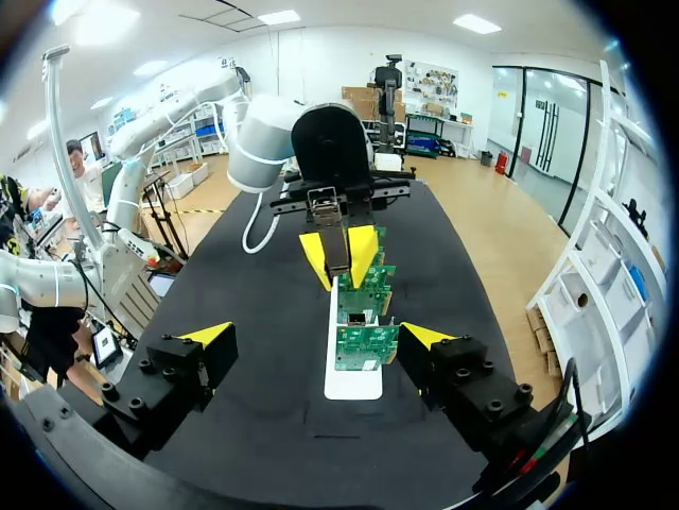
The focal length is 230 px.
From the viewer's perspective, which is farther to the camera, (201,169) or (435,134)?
(435,134)

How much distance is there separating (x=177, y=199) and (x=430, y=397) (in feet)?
10.667

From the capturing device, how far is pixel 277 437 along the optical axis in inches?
8.16

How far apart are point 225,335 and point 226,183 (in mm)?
3021

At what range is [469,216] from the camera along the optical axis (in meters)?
1.927

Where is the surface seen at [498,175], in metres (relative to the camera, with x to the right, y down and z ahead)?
(3.033, -1.262, 2.922)

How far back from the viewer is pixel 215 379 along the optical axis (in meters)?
0.081

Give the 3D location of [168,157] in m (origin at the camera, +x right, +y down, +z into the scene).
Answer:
(-3.504, -2.005, 3.801)

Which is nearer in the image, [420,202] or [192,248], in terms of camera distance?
[420,202]

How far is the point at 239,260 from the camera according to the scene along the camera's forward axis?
18.66 inches

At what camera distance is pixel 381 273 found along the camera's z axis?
0.247m

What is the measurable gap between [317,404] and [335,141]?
0.311m

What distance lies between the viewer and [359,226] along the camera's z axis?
15.3cm

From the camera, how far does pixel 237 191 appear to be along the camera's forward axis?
245.3 centimetres

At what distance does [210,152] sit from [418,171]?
3.923m

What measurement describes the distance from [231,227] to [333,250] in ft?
1.707

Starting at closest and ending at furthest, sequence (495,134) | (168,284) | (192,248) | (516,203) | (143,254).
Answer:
(143,254), (168,284), (192,248), (516,203), (495,134)

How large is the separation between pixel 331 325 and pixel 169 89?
17.478 ft

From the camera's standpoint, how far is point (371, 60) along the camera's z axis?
272.4cm

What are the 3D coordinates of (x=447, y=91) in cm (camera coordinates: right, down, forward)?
(223.1, -285.4, 291.1)

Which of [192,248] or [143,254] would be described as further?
[192,248]

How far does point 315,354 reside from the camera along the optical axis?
30.9 cm

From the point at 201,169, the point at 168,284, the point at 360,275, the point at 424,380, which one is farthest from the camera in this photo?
the point at 201,169
